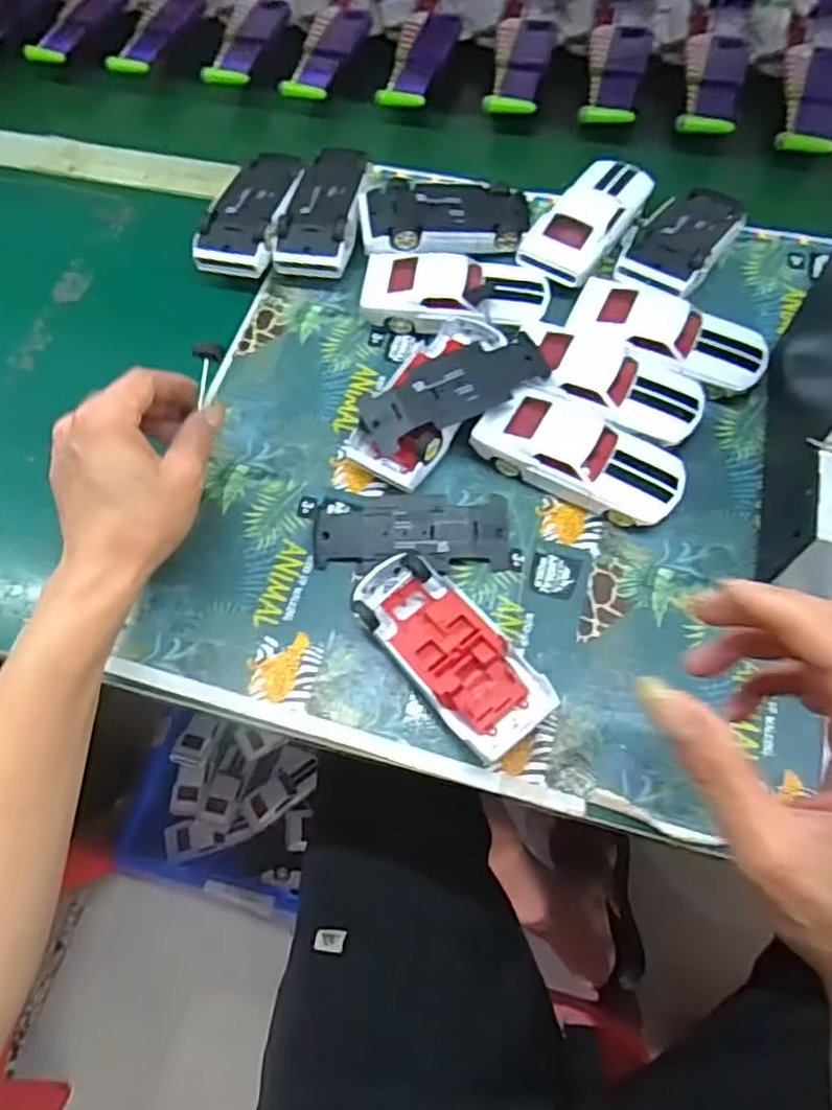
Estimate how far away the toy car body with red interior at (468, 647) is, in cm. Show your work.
Endpoints: (368, 571), (525, 739)
Real size ≈ 13.1 cm
Size in the image = √((525 − 368)² + (739 − 571)²) = 230 px
Focal length ≈ 710 px
Distance = focal length × real size / size in the image = 710 × 13.1 / 230 = 40.4 cm
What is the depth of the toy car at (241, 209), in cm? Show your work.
Endpoints: (267, 154), (223, 276)
Real size ≈ 10.1 cm
Size in the image = √((267 − 223)² + (276 − 154)²) = 130 px
Distance = focal length × real size / size in the image = 710 × 10.1 / 130 = 55.2 cm
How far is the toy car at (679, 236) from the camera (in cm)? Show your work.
Endpoints: (613, 275), (745, 212)
Real size ≈ 10.5 cm
Size in the image = √((745 − 613)² + (275 − 212)²) = 146 px
Distance = focal length × real size / size in the image = 710 × 10.5 / 146 = 51.1 cm
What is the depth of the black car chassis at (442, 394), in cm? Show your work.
Endpoints: (363, 436), (540, 349)
Real size ≈ 12.6 cm
Size in the image = √((540 − 363)² + (436 − 349)²) = 197 px
Distance = focal length × real size / size in the image = 710 × 12.6 / 197 = 45.4 cm
